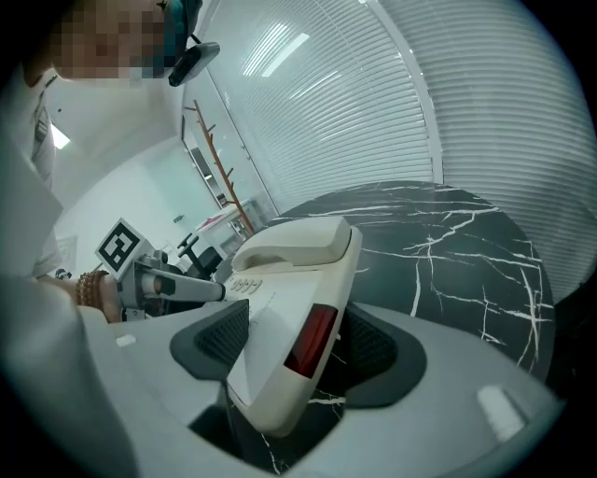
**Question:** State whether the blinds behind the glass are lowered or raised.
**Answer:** The blinds are lowered.

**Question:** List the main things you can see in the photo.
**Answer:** I can see a telephone held by gripper jaws, a round black table with white veins, window blinds, a wooden coat stand, a black-and-white square marker, and part of a person wearing a beaded bracelet.

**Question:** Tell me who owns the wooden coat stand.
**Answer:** I can't tell who owns the coat stand from the photo.

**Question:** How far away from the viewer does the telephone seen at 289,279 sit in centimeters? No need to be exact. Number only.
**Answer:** 10

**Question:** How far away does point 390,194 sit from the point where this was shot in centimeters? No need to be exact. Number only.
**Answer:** 39

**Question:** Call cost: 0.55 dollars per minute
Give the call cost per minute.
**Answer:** The call cost is 0.55 dollars per minute.

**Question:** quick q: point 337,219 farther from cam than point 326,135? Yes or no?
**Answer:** no

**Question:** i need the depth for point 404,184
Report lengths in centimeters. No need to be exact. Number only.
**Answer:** 41

